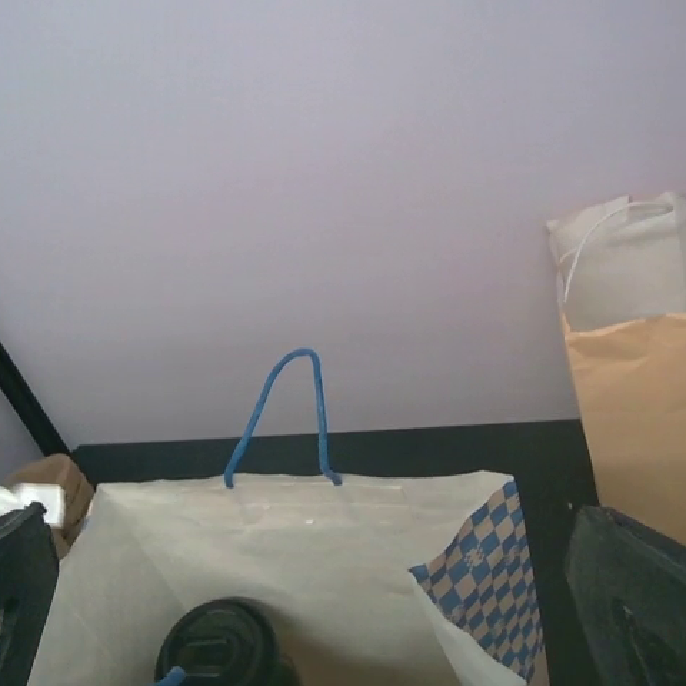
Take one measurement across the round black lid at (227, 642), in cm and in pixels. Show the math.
Real size ≈ 7.8 cm
Edges: (165, 642), (275, 642)
Size in the image = 275 - 165 = 110 px
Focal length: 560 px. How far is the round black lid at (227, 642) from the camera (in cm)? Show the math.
Distance from the camera = focal length * real size / size in the image = 560 * 7.8 / 110 = 39.7 cm
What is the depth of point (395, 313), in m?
0.686
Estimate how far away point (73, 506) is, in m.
0.710
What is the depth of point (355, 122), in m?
0.575
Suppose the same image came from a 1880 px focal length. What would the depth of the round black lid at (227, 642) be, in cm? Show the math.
Distance from the camera = focal length * real size / size in the image = 1880 * 7.8 / 110 = 133.3 cm
